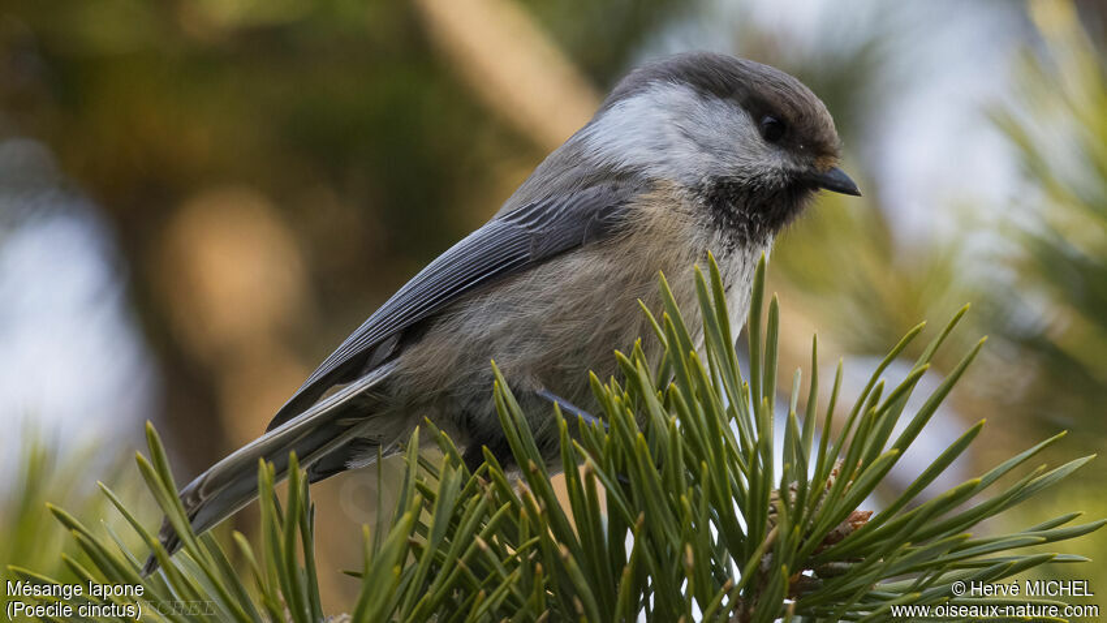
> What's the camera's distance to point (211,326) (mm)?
322 millimeters, roughly.
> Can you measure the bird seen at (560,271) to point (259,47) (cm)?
~9 centimeters
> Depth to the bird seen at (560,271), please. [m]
It's 0.23 meters away.
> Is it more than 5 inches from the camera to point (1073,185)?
yes
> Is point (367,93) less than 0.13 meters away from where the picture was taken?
no
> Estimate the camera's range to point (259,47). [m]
Maybe 0.29 meters.
